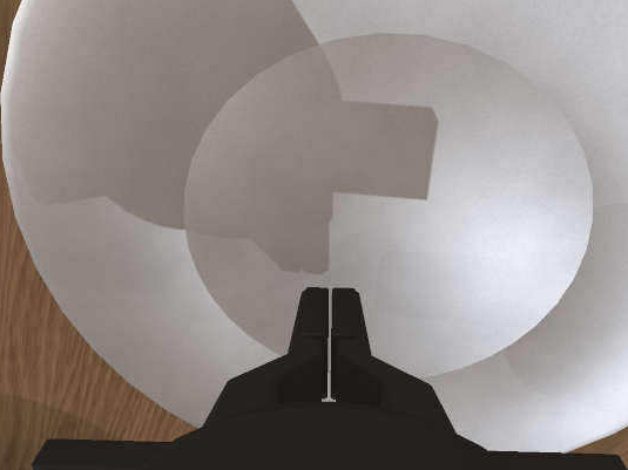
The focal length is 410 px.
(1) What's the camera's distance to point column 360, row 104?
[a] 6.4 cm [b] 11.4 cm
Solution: b
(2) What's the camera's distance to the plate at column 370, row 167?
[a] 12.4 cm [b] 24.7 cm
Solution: a
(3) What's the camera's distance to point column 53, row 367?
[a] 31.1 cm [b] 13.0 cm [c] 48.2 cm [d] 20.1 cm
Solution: d
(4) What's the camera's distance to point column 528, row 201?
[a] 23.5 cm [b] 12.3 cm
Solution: b
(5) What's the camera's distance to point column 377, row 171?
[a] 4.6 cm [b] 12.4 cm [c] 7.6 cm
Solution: b
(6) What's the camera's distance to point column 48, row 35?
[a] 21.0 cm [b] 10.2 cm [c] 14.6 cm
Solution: b
